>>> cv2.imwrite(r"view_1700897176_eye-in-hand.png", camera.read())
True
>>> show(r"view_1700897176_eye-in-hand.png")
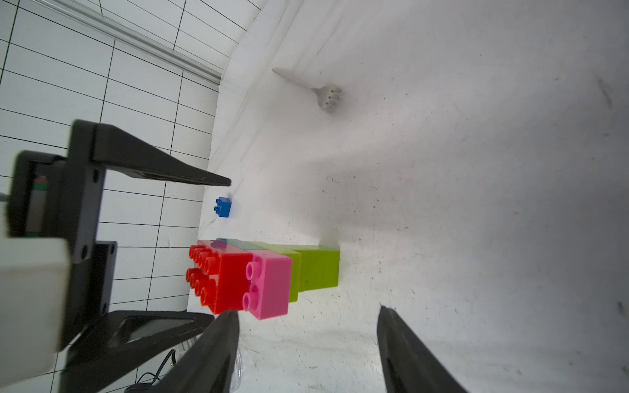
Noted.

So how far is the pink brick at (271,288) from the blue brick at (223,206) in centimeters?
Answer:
35.6 cm
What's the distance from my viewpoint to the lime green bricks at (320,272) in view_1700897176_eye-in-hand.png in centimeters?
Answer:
Approximately 19.1 cm.
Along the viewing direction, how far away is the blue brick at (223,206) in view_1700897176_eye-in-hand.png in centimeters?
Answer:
I'd say 45.0 cm.
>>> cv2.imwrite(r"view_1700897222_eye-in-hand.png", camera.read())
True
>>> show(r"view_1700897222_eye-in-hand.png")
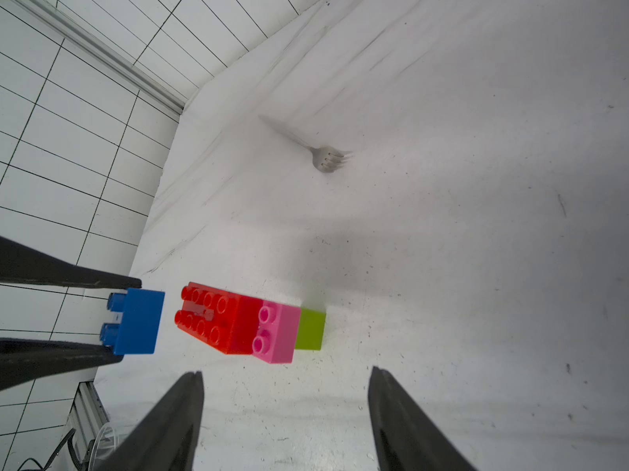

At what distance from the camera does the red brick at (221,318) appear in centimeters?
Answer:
Looks like 15.2 cm.
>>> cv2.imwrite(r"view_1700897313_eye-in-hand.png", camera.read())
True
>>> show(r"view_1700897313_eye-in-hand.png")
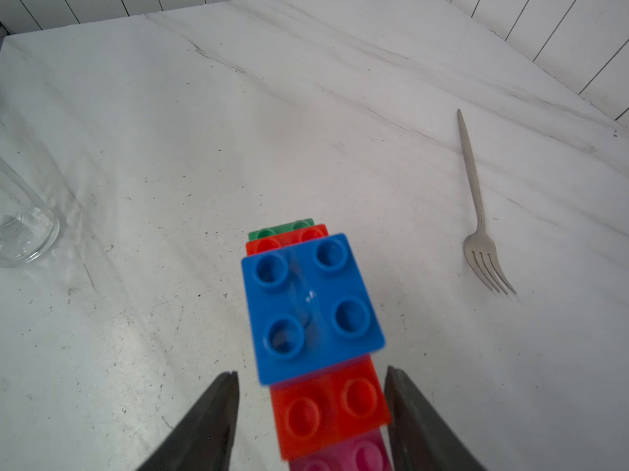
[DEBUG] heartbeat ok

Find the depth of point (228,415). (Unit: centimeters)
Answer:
I'd say 8.4 cm.
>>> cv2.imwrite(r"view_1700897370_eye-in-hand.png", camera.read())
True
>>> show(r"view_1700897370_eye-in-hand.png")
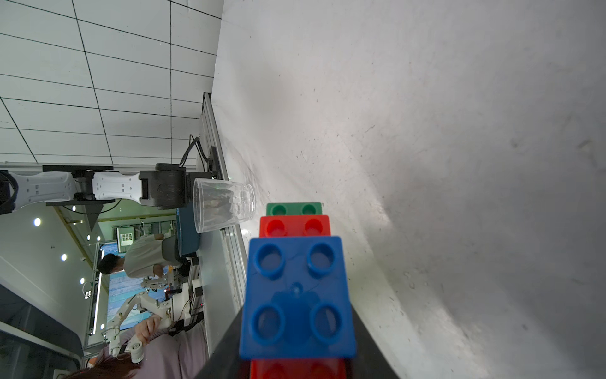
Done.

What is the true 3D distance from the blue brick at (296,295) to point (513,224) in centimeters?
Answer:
My estimate is 9.1 cm.
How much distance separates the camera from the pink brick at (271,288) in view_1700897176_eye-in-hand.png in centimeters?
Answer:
About 12.7 cm from the camera.
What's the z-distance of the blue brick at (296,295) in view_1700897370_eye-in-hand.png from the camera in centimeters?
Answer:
I'd say 6.6 cm.
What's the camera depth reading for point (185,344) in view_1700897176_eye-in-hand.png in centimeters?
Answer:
It's roughly 54.2 cm from the lens.
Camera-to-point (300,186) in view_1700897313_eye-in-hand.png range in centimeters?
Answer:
Around 26.1 cm.
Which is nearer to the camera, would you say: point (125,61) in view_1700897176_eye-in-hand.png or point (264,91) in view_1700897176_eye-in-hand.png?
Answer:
Point (264,91) in view_1700897176_eye-in-hand.png sits closer.
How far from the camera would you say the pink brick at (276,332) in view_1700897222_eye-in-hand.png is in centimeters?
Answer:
I'd say 15.3 cm.
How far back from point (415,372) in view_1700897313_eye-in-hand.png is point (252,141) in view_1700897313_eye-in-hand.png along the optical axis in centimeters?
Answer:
10.5 cm more distance.
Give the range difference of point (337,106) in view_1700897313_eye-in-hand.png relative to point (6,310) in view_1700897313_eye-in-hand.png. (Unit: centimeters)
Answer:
Looks like 12.9 cm.
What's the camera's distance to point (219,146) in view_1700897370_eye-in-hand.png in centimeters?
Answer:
50.4 cm or so.
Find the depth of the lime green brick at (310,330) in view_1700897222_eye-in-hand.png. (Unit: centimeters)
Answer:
Around 23.0 cm.
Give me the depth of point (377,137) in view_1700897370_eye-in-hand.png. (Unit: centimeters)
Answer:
That's 13.7 cm.
